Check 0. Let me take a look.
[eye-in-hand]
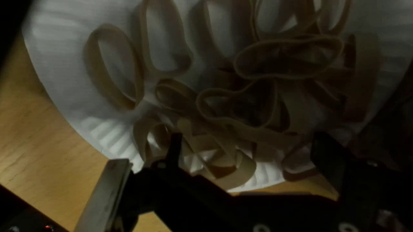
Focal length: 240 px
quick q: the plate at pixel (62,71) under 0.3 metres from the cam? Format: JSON {"answer": true}
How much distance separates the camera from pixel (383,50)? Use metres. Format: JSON {"answer_m": 0.142}
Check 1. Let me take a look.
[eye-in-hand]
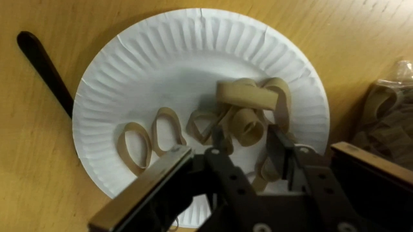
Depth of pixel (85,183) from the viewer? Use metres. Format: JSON {"answer_m": 0.258}
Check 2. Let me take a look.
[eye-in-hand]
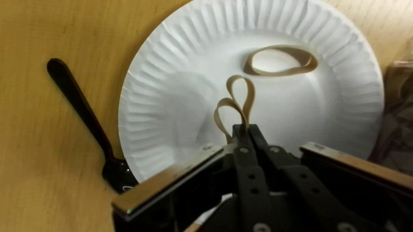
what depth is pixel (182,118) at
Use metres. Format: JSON {"answer_m": 0.217}
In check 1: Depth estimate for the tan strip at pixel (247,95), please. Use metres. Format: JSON {"answer_m": 0.180}
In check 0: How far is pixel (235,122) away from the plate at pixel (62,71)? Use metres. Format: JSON {"answer_m": 0.121}
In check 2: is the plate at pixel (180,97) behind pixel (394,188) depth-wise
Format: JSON {"answer": true}
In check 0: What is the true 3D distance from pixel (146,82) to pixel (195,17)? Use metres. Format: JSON {"answer_m": 0.054}
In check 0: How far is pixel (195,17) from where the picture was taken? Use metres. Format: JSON {"answer_m": 0.145}
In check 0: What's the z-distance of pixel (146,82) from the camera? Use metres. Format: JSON {"answer_m": 0.162}
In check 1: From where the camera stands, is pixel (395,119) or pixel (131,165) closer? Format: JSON {"answer": "pixel (395,119)"}
